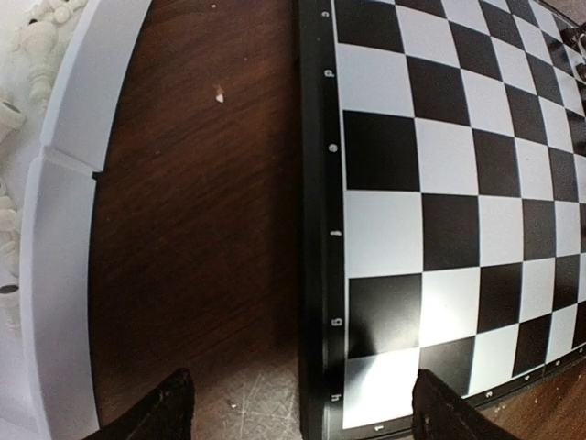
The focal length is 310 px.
the board @ (444, 146) lateral displacement from the fingertips (mm; count right as positive) = +60
wrist cam up-down from the tool axis to the board @ (444, 146) (mm; use signs: + is up) = +70
fingertip advance needed to reach the board @ (444, 146) (mm) = 61
